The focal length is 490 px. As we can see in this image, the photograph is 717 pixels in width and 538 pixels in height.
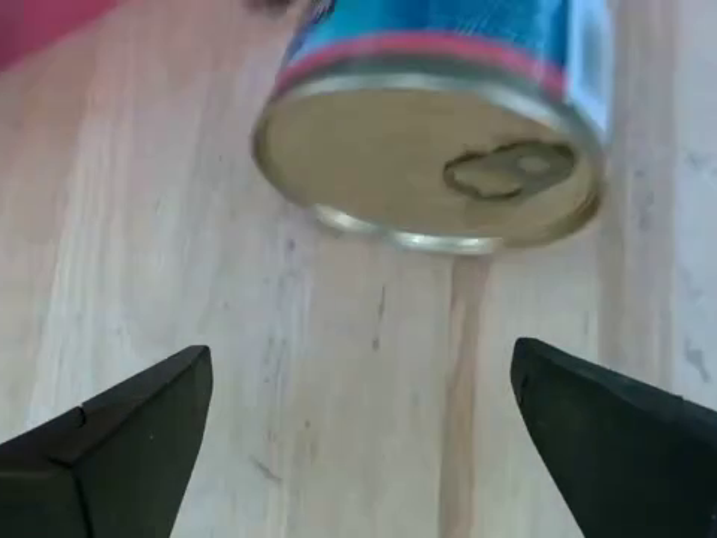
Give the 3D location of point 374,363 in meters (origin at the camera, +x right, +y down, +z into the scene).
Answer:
(0.005, 0.031, 0.156)

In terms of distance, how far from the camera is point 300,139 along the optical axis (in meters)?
0.112

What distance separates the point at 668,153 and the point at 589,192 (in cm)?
8.0

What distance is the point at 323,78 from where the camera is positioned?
0.311 ft

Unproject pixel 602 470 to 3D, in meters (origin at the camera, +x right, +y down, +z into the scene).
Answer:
(0.039, 0.032, 0.081)

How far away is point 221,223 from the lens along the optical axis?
165 mm

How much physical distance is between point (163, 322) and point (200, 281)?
1.9cm

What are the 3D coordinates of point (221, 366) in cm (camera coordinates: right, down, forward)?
(-4.5, 3.2, 15.6)

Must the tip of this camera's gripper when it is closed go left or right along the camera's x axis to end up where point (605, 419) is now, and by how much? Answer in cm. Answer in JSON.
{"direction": "right", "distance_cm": 3.9}

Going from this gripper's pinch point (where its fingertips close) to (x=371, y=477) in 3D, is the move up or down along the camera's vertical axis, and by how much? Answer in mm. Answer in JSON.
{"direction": "down", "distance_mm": 45}

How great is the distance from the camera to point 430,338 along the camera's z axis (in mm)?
158

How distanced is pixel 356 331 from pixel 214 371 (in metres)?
0.049

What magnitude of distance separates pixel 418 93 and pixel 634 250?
108 millimetres

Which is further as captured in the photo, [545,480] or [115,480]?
[545,480]

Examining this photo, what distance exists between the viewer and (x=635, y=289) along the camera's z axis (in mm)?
161

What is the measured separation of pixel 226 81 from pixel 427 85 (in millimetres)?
109

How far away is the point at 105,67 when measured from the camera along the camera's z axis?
6.89 inches

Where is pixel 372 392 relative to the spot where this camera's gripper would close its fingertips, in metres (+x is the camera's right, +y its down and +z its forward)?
(0.004, 0.019, 0.045)

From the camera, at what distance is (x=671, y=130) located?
0.171m

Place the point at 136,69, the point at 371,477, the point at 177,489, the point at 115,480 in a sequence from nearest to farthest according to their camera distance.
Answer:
1. the point at 115,480
2. the point at 177,489
3. the point at 371,477
4. the point at 136,69

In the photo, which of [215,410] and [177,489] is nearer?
[177,489]

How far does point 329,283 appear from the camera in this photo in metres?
0.161

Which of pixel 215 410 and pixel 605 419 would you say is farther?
pixel 215 410

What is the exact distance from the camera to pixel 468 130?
0.100 meters

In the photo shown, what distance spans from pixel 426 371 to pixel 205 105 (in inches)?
4.78

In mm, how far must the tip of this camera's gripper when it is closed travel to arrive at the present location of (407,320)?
52

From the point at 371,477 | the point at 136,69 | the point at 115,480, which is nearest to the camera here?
the point at 115,480
